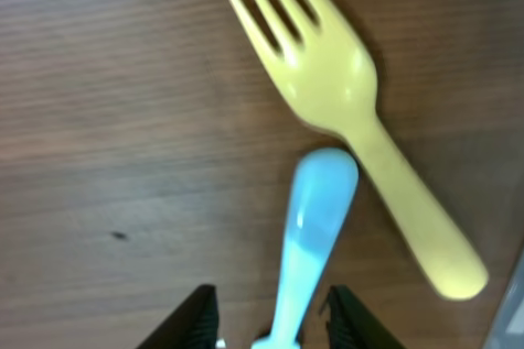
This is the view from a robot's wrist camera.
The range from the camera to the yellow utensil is 0.107 m.
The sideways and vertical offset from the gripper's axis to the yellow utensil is 0.014 m right and 0.053 m up.
